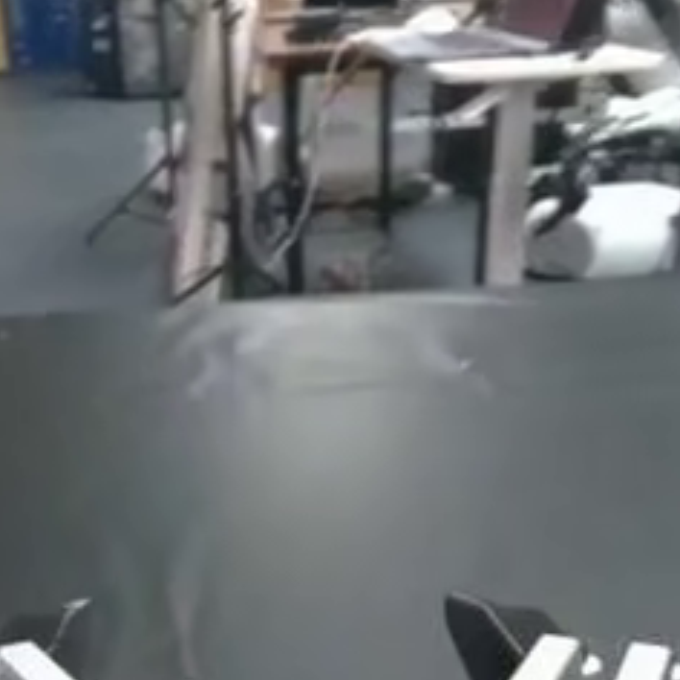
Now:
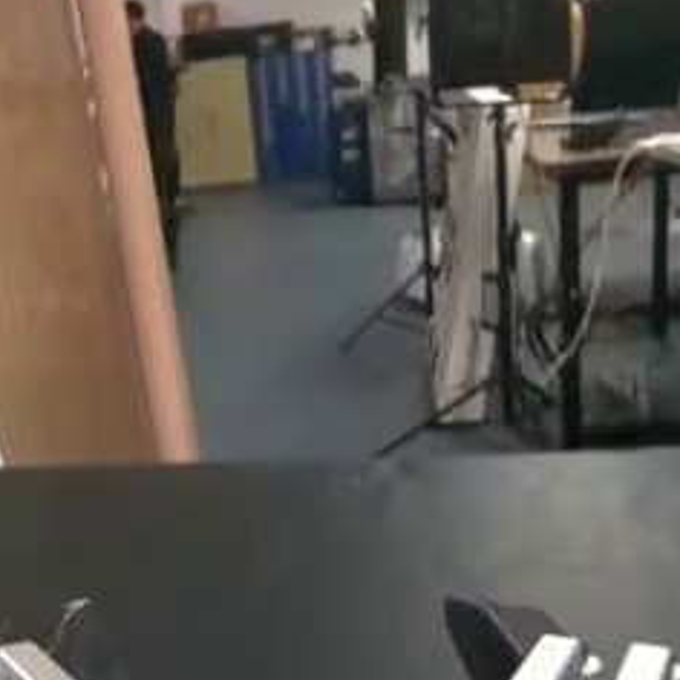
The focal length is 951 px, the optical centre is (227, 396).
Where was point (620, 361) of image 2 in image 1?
[346, 250]
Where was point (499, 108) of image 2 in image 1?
out of view
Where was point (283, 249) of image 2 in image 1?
[30, 140]
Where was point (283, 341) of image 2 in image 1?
[27, 234]
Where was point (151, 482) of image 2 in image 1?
out of view
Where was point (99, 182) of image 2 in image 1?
out of view
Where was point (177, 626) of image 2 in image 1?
out of view
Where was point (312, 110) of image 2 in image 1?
out of view
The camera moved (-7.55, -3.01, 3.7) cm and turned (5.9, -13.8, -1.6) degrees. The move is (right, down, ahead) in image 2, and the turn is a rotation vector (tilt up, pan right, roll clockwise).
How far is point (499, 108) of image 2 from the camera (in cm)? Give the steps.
Same point in image 1: out of view, so can't triangulate
Depth by eye ~ 214.9 cm
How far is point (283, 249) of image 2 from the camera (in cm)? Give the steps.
Same point in image 1: (30, 140)
Lens distortion: small
Corrected for the turn = (30, 140) rotated by (-5.9, 13.8, 1.6) degrees = (269, 245)
Shift in x = 269 - 283 = -14 px
Pixels from centre = 269 - 227 = 42 px
Depth = (focal length * move right - pixels from centre * move ahead) / shift = (951 * (-7.55) - 42 * 3.7) / (-14) = (-7180.05 - 155.4) / (-14) = -7335.45 / (-14) = 524.0 cm
